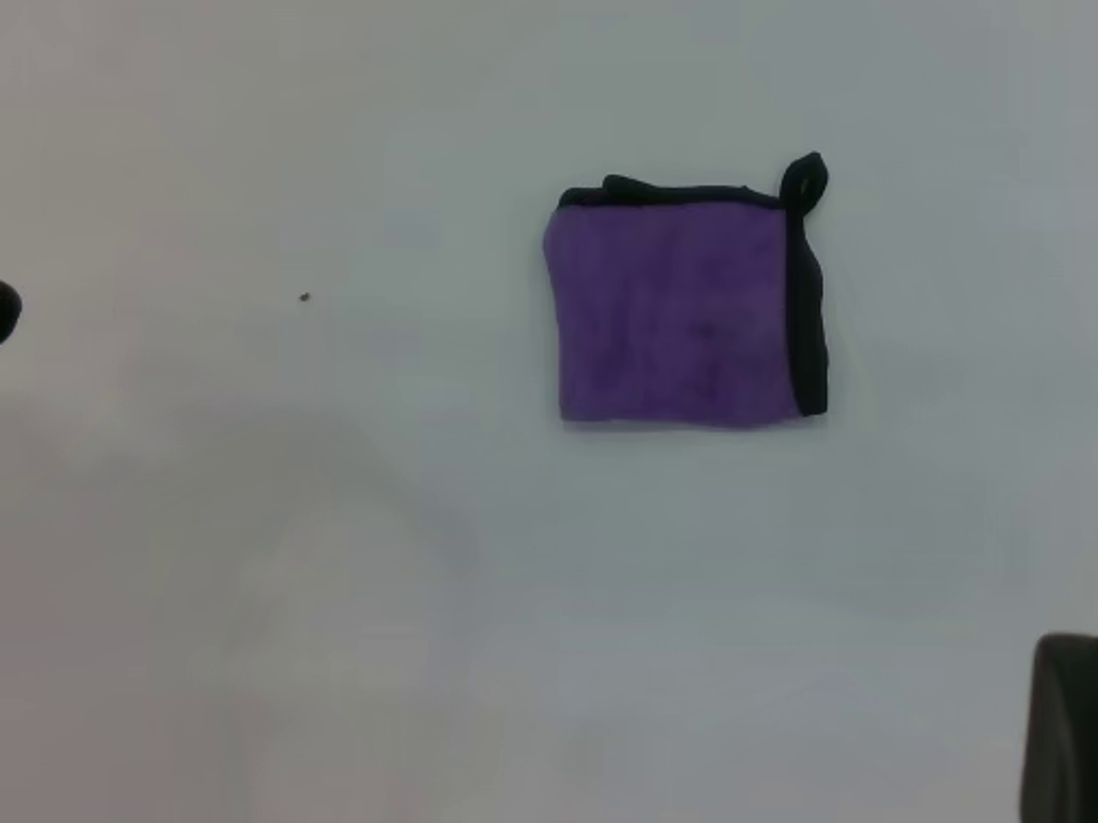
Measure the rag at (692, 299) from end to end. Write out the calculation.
Physical size ≈ 11.7 cm
Opposite edges: (554, 314), (821, 287)
Apparent size = √((821 - 554)² + (314 - 287)²) = 268 px
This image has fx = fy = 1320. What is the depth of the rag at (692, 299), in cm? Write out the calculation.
Depth = focal length × physical size / apparent size = 1320 × 11.7 / 268 = 57.6 cm
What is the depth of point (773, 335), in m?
0.564
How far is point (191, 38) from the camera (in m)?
0.657
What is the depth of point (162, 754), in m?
0.475
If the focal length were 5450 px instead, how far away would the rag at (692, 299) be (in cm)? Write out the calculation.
Depth = focal length × physical size / apparent size = 5450 × 11.7 / 268 = 237.9 cm
